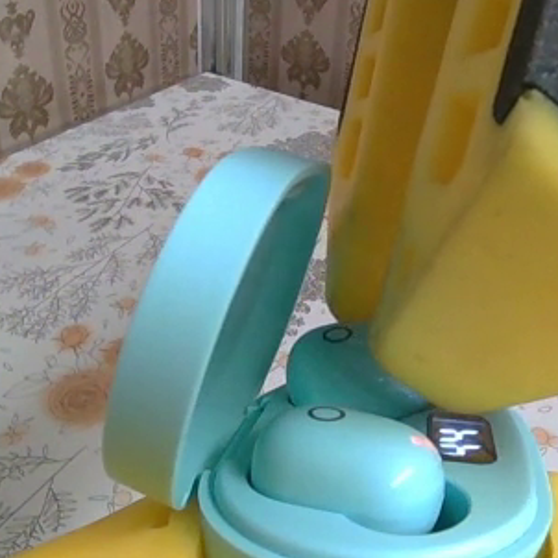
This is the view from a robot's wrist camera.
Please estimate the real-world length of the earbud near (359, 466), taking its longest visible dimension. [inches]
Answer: 0.8
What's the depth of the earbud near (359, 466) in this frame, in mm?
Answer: 72
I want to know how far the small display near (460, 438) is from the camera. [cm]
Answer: 8.9
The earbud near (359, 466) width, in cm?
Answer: 1.1
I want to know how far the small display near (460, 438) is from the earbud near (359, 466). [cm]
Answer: 2.1
